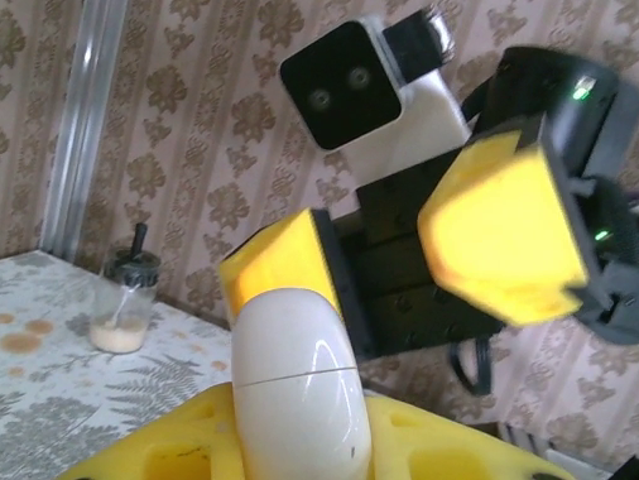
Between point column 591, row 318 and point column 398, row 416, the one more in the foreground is point column 398, row 416.
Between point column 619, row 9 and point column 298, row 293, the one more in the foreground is point column 298, row 293.
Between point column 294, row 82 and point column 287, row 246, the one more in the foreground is point column 287, row 246.
